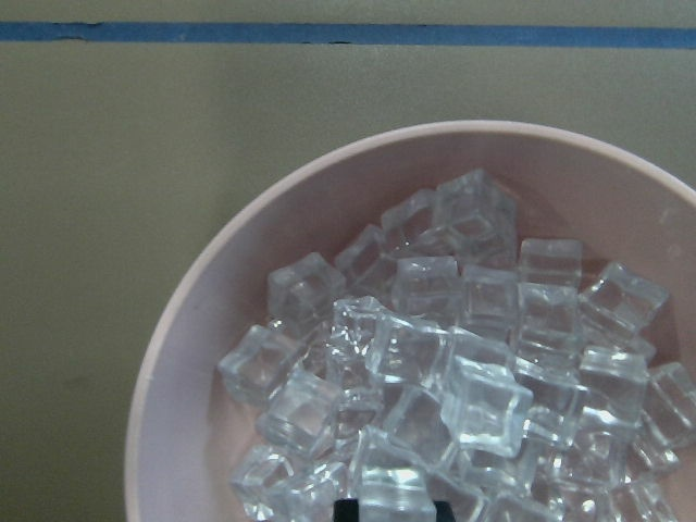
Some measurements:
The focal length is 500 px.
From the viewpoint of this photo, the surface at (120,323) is 9.6 in away.
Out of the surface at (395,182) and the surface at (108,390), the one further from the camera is the surface at (108,390).
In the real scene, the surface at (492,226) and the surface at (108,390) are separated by 7.6 in, point to point.
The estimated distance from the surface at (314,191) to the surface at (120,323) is 5.6 in.
